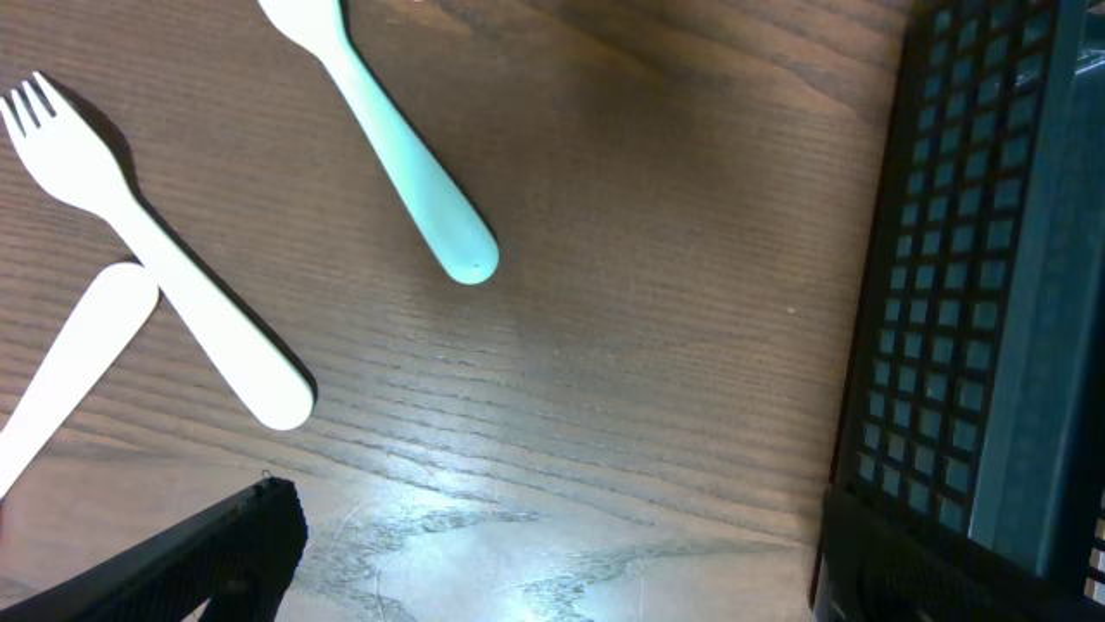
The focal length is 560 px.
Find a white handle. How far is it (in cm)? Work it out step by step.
Pixel: (116, 303)
Endpoints: (43, 362), (86, 393)
Apparent size = √((86 - 43)² + (393 - 362)²) = 53 px
True size ≈ 1.9 cm
Depth = focal length · true size / apparent size = 560 · 1.9 / 53 = 20.1 cm
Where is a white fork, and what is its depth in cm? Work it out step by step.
Pixel: (63, 152)
Endpoints: (10, 95), (302, 420)
Apparent size = √((302 - 10)² + (420 - 95)²) = 437 px
True size ≈ 15.8 cm
Depth = focal length · true size / apparent size = 560 · 15.8 / 437 = 20.2 cm
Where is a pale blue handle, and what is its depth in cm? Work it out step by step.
Pixel: (458, 235)
Endpoints: (336, 54), (485, 278)
Apparent size = √((485 - 336)² + (278 - 54)²) = 269 px
True size ≈ 10.2 cm
Depth = focal length · true size / apparent size = 560 · 10.2 / 269 = 21.2 cm
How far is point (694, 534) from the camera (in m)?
0.23
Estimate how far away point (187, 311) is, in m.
0.21
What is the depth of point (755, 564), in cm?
23.7
